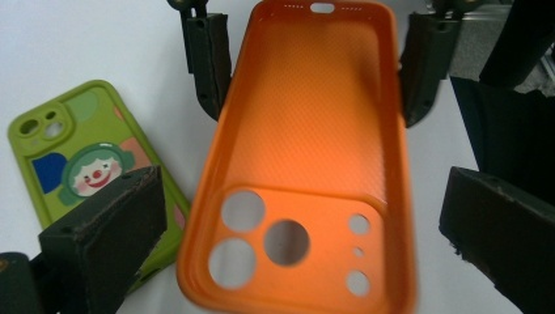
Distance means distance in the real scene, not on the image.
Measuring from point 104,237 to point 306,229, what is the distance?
7.1cm

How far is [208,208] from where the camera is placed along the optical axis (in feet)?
0.372

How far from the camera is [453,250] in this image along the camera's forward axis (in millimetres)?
169

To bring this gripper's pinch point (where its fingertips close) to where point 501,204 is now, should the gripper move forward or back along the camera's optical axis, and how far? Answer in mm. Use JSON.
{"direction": "back", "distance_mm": 45}

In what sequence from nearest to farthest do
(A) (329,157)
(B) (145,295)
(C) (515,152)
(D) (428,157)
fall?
(A) (329,157)
(B) (145,295)
(D) (428,157)
(C) (515,152)

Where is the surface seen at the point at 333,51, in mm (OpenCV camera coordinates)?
(30, -57, 152)

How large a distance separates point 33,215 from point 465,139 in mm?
296

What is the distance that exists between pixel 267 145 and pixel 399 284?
7.5cm

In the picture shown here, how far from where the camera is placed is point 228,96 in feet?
0.430

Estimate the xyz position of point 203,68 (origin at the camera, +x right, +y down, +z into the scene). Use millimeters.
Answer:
(-30, -36, 117)

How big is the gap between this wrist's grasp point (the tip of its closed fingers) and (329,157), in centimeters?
1.8

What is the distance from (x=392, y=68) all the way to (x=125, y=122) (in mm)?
174

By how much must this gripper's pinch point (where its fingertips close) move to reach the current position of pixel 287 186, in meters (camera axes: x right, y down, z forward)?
(-0.006, 0.005, 0.005)

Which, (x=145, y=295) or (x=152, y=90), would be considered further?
(x=152, y=90)

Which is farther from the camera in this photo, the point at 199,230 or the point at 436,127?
the point at 436,127

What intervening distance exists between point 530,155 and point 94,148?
0.375 m

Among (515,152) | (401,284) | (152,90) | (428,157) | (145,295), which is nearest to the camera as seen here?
(401,284)

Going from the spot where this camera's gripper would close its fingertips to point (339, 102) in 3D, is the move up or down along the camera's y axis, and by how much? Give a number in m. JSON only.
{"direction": "up", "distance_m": 0.034}

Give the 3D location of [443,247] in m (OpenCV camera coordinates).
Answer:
(0.099, 0.054, 0.169)

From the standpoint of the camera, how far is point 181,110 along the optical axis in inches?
8.46

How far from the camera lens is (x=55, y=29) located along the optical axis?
0.841 feet

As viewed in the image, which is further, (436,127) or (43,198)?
(436,127)

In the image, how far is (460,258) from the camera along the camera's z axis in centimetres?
16.6

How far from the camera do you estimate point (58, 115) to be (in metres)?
0.200

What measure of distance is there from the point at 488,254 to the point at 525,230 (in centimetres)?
1.3

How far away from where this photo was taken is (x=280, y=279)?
103mm

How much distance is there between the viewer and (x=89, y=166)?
7.16 inches
